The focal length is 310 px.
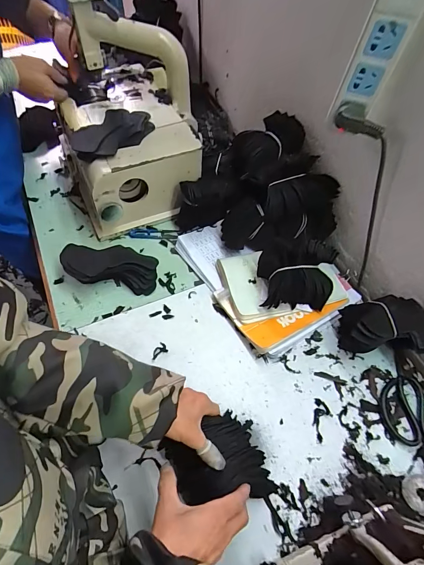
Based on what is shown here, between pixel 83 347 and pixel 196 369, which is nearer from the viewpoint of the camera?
pixel 83 347

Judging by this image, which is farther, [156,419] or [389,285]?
[389,285]

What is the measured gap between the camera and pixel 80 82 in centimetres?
67.4

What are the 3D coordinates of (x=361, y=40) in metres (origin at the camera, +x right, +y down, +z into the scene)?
(0.175, -0.286, 0.415)

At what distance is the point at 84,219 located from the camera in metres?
0.671

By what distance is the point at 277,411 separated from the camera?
483mm

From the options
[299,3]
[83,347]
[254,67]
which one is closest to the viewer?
[83,347]

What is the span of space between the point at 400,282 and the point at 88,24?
0.728 m

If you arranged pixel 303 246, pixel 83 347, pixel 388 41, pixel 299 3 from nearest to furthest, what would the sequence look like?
1. pixel 83 347
2. pixel 388 41
3. pixel 303 246
4. pixel 299 3

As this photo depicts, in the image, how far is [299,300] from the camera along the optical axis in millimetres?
560

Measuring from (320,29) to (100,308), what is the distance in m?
0.812

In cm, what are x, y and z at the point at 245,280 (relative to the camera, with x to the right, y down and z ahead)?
(5.8, 0.1, 57.3)

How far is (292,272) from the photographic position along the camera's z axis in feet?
1.785

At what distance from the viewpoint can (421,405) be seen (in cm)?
50.5

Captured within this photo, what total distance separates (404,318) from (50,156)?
0.852 metres

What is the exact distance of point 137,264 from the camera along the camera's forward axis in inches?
22.34

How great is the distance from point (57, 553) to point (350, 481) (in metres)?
0.398

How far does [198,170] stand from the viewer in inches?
24.98

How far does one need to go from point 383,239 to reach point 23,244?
744 millimetres

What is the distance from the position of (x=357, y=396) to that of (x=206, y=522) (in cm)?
32.3

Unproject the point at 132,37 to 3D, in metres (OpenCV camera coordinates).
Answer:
(-0.153, -0.451, 0.603)

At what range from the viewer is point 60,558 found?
0.197 m

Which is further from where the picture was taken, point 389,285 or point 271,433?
point 389,285
